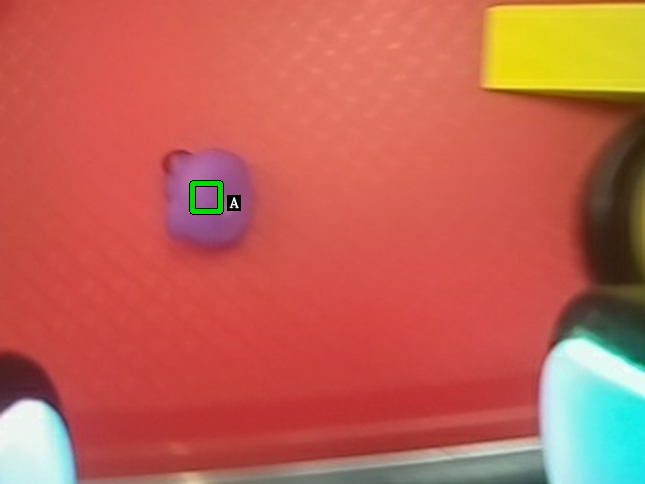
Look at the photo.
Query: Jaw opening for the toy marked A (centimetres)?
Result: 2.8
